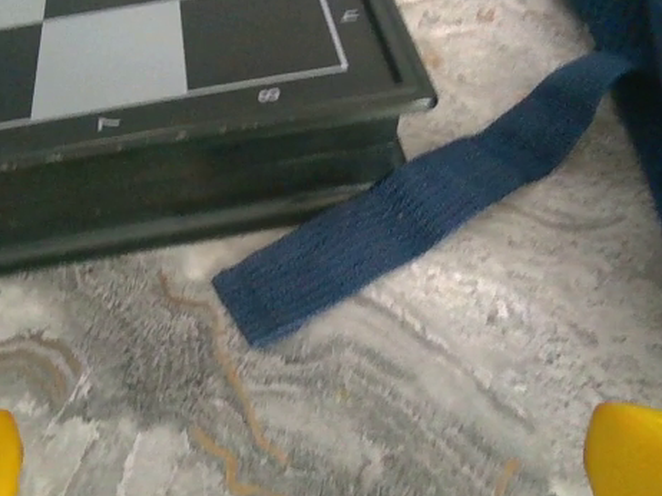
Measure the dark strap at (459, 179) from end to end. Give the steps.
True span: about 12.9 cm
Endpoints: (232, 316), (608, 90)
Span in pixels = sqrt((608 - 232)^2 + (316 - 90)^2) = 439 px
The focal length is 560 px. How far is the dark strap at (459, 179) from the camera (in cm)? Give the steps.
Depth = focal length * true span / span in pixels = 560 * 12.9 / 439 = 16.5 cm
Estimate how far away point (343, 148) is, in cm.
14.4
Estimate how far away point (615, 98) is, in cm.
18.1
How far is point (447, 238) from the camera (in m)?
0.158
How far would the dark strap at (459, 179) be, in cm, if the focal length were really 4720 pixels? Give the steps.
Depth = focal length * true span / span in pixels = 4720 * 12.9 / 439 = 138.7 cm
